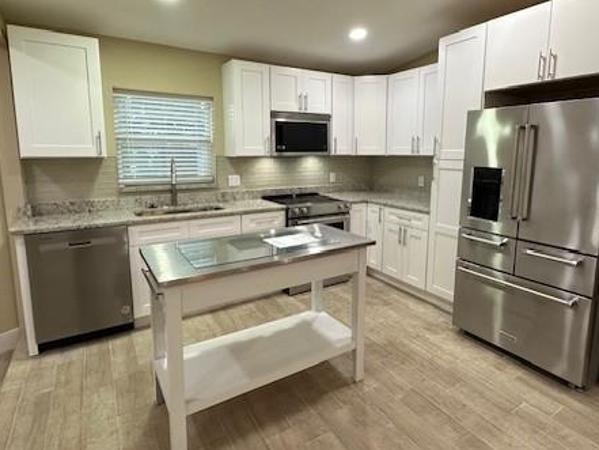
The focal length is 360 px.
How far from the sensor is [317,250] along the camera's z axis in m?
2.13

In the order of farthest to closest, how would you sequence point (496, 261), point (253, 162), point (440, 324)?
point (253, 162) > point (440, 324) > point (496, 261)

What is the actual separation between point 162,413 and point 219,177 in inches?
93.8

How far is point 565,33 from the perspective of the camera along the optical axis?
2.17 meters

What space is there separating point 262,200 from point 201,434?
2459 millimetres

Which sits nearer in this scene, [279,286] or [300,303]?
[279,286]

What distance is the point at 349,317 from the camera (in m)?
3.38

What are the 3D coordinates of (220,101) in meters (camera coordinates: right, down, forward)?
(-0.84, -1.35, 3.88)

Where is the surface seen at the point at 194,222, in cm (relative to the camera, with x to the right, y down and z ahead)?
(-93, -4, 333)

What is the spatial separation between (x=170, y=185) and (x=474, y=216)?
2.90m

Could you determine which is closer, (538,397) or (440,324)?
(538,397)

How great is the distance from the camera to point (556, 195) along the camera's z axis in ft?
7.24

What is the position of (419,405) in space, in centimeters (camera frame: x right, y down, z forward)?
(74, 109, 228)

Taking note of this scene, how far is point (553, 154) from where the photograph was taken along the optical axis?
2.18 m

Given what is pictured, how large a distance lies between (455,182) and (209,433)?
255 centimetres

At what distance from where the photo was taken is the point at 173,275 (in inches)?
70.9

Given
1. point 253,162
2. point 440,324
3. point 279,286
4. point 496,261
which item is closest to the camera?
point 279,286

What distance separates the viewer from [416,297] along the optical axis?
12.5 feet

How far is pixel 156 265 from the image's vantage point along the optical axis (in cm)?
196

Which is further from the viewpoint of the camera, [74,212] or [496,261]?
[74,212]

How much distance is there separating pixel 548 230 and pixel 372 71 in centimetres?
320

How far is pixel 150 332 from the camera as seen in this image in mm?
3229

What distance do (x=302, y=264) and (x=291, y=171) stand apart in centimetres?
251
